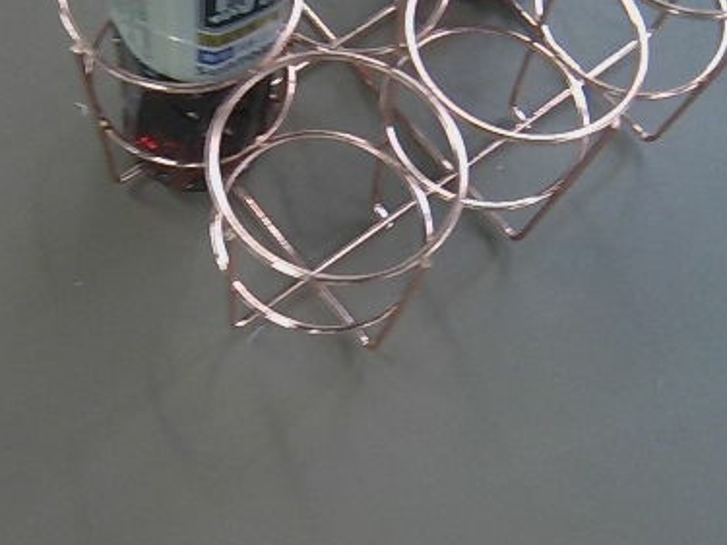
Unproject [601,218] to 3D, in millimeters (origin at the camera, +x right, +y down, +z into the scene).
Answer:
(113, -26, 447)

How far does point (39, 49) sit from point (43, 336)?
146 mm

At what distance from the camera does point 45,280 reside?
0.396m

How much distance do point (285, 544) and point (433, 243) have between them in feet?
0.505

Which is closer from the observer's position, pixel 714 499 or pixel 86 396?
pixel 86 396

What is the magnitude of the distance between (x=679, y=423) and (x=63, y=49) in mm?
339

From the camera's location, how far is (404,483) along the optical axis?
0.390 metres

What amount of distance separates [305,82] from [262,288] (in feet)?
0.361

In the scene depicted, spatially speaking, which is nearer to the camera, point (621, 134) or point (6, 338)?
point (6, 338)

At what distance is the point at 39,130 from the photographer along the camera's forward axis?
0.419 m

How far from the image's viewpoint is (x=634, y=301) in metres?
0.435

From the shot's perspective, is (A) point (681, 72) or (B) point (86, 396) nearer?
(B) point (86, 396)

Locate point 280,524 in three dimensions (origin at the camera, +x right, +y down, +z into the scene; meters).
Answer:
(-0.035, 0.107, 0.376)

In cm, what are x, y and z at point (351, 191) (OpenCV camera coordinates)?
(-0.6, -3.9, 43.2)

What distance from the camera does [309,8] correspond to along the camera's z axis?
46.0cm

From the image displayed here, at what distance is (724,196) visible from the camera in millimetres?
460

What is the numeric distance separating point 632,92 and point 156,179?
210 millimetres

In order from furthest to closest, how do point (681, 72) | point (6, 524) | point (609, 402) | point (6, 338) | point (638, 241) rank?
1. point (681, 72)
2. point (638, 241)
3. point (609, 402)
4. point (6, 338)
5. point (6, 524)

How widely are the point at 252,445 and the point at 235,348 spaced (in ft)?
0.144

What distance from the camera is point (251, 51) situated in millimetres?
313

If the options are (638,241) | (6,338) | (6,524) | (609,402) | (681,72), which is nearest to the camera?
(6,524)

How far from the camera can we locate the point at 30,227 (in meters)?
0.402

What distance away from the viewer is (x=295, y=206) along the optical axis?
42.6 cm
